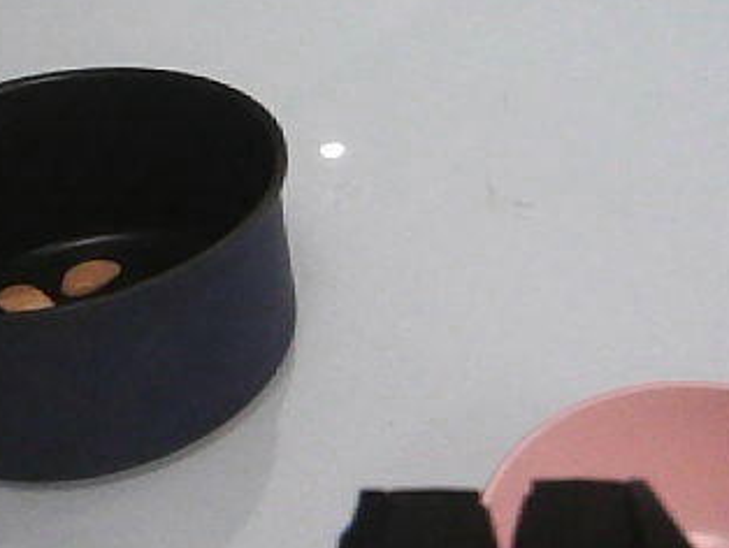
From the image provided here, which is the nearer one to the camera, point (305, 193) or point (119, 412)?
point (119, 412)

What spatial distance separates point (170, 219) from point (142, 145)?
38mm

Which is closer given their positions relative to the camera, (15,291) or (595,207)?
(15,291)

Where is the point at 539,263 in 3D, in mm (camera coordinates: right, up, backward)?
(80, 5, -515)

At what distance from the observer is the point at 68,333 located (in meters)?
0.377

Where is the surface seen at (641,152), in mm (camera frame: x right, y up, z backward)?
(145, 64, -586)

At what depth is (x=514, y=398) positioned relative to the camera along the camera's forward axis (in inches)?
17.64

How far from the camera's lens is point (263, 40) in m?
0.722

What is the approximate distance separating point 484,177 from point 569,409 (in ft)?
0.794

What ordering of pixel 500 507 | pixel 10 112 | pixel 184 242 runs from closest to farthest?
pixel 500 507, pixel 10 112, pixel 184 242

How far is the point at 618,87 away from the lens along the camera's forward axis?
642 millimetres

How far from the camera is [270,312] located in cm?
44.5

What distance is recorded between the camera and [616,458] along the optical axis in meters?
0.359

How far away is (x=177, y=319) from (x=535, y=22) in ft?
1.331

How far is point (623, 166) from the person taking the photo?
57.5 cm

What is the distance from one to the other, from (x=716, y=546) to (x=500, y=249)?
0.198 metres

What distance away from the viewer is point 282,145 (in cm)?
44.0

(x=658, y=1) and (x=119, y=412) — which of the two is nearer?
(x=119, y=412)

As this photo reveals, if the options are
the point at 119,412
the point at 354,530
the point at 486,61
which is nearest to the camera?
the point at 354,530

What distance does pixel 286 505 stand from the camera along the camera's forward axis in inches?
16.33

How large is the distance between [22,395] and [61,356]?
0.024 m

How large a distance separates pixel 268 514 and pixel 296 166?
0.235m

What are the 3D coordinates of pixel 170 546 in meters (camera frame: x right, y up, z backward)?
(-0.066, -0.094, -0.404)
